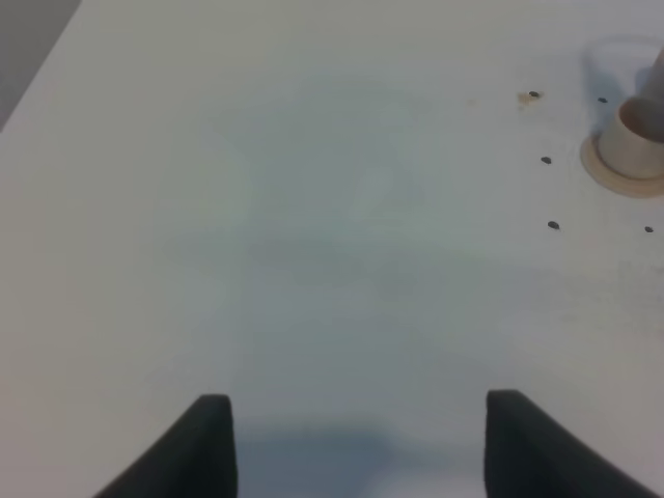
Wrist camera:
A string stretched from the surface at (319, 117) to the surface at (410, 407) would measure 23.6 cm.
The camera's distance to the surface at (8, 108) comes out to 47.1 cm.
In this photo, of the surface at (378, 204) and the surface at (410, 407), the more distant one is the surface at (378, 204).
